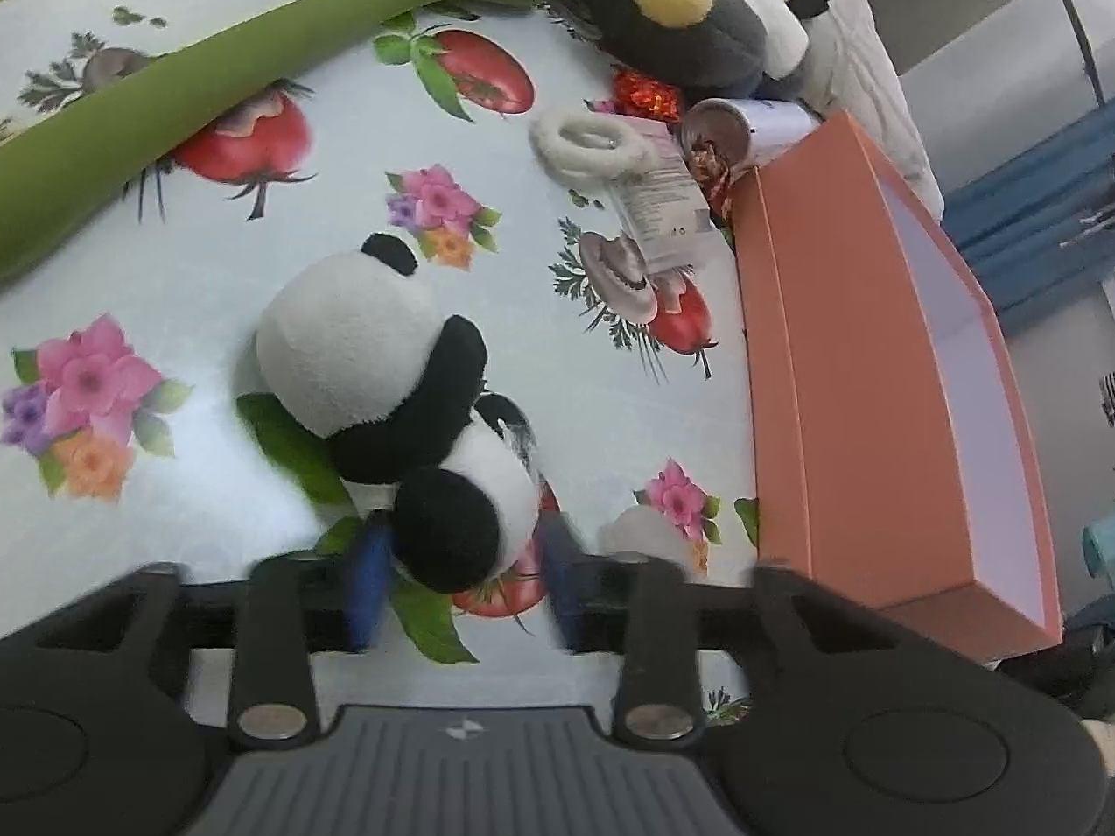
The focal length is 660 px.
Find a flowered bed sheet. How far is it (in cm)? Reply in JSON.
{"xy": [77, 427], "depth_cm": 17.1}
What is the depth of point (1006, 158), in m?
1.796
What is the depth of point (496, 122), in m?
0.341
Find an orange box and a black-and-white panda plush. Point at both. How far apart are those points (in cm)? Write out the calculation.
Orange box: pixel (899, 487), depth ≈ 26.3 cm
Black-and-white panda plush: pixel (360, 352), depth ≈ 17.7 cm
Offset across the image ≈ 24.4 cm
Depth offset = 26.3 - 17.7 = 8.6 cm
Distance = √(offset across the image² + depth offset²) = √(24.4² + 8.6²) = 25.9 cm
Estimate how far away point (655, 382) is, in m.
0.328
